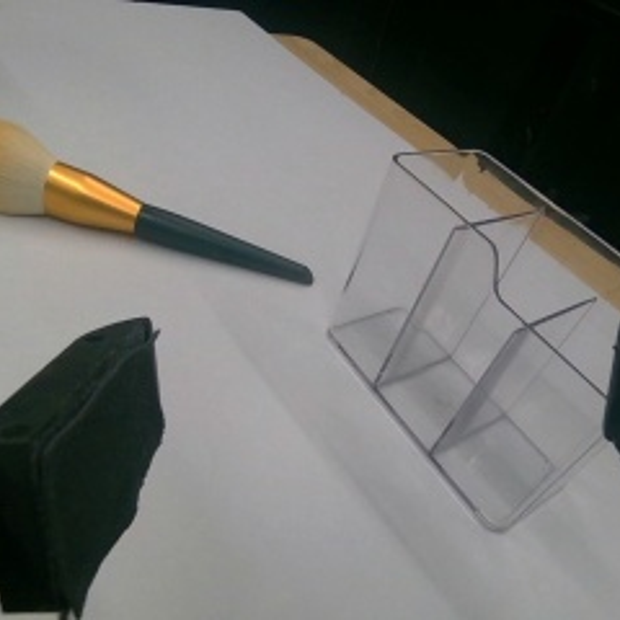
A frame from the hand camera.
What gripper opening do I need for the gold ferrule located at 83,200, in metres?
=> 0.024
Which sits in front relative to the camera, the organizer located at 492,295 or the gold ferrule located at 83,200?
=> organizer
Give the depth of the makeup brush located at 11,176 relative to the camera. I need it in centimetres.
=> 27.1
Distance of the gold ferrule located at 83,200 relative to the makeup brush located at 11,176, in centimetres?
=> 3.4
